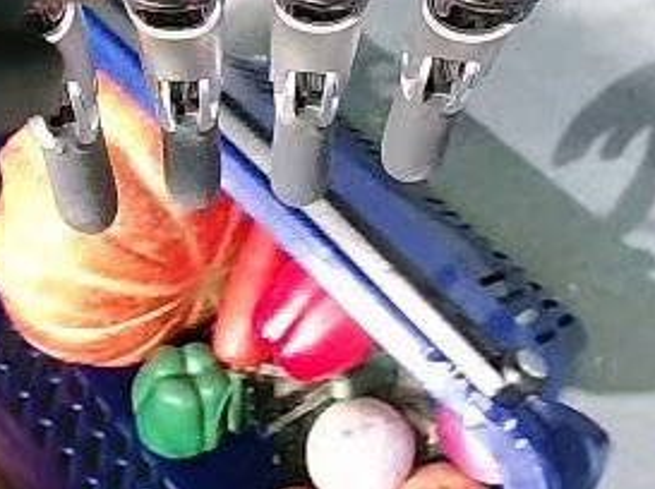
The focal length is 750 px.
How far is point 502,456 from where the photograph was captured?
0.280 m

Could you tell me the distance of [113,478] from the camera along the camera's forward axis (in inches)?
20.09

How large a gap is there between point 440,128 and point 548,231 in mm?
477

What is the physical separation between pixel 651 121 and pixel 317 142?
47.5 centimetres

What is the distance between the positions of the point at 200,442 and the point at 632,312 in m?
0.344

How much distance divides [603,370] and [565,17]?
0.874ft

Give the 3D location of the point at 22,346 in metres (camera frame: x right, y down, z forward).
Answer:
(-0.231, 0.076, 0.557)

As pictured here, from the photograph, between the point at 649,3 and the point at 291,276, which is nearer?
the point at 291,276

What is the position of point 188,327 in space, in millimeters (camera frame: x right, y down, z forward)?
(-97, 58, 528)

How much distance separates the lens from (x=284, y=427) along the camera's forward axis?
55.5cm

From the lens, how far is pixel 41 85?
6.4 centimetres

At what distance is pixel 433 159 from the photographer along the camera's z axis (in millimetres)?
196

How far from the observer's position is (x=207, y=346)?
0.536m

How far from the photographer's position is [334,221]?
308 millimetres

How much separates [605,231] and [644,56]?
0.403 feet

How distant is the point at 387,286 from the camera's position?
0.298m

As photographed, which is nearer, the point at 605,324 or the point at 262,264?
the point at 262,264

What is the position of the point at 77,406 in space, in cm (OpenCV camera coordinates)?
(-18.5, 11.9, 54.2)

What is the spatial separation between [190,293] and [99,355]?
3.15 inches

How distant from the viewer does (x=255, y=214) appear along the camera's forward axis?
1.047 ft
